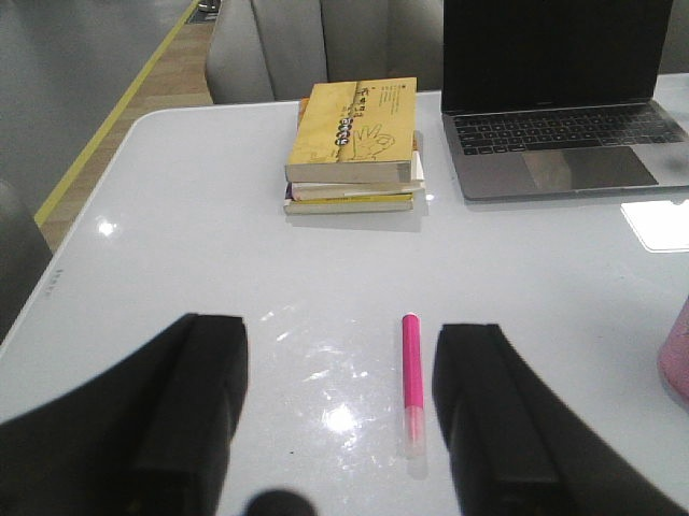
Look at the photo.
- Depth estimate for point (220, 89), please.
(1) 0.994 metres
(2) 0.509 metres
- (1)
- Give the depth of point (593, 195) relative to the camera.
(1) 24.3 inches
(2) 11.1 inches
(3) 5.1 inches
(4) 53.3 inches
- (1)
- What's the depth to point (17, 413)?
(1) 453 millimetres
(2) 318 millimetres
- (1)
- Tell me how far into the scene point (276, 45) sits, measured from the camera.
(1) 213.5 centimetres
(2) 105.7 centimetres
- (2)
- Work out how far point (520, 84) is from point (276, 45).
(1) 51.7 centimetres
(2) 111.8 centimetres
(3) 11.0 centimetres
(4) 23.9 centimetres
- (1)
